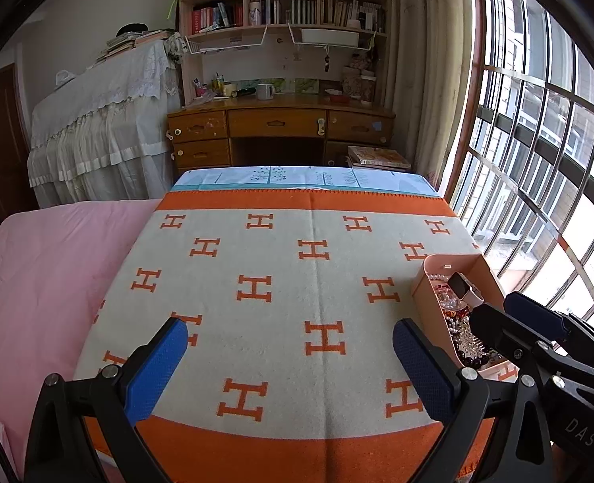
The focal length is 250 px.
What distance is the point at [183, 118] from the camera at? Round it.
106 cm

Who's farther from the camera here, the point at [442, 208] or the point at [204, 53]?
The point at [204, 53]

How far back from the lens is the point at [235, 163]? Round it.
128 cm

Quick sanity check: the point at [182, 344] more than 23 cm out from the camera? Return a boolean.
False

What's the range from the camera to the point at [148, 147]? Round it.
110 cm

